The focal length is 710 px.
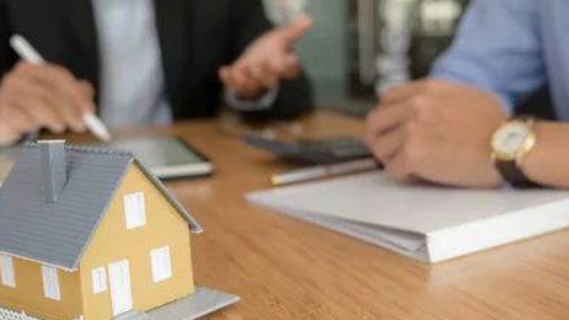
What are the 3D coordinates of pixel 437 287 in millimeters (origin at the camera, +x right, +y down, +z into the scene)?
(101, 84, 469)

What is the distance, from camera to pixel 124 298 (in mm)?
406

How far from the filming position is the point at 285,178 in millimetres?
786

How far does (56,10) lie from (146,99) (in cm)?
28

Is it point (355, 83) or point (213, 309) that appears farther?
point (355, 83)

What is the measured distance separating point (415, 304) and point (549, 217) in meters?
0.20

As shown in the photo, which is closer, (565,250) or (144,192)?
(144,192)

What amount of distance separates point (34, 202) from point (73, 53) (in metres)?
1.09

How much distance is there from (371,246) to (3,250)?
27 cm

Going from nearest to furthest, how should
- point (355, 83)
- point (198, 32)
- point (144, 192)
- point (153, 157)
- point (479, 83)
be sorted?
1. point (144, 192)
2. point (153, 157)
3. point (479, 83)
4. point (198, 32)
5. point (355, 83)

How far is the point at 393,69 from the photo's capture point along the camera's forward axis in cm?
335

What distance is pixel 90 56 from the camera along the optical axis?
4.76 ft

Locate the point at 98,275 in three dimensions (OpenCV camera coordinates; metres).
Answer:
(-0.10, 0.06, 0.39)

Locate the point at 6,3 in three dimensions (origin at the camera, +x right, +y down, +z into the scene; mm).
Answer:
(-556, -314, 1452)

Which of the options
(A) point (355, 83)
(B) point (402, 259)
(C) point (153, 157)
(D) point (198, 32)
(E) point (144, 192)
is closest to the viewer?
(E) point (144, 192)

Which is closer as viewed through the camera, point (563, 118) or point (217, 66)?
point (563, 118)

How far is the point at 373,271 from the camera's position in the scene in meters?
0.51

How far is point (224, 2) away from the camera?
1626 millimetres

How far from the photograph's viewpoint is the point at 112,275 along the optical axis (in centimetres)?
40

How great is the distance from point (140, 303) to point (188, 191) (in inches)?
15.0

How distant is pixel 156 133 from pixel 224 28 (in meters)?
0.45

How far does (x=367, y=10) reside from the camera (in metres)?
3.51

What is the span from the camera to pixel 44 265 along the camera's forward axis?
0.40 meters
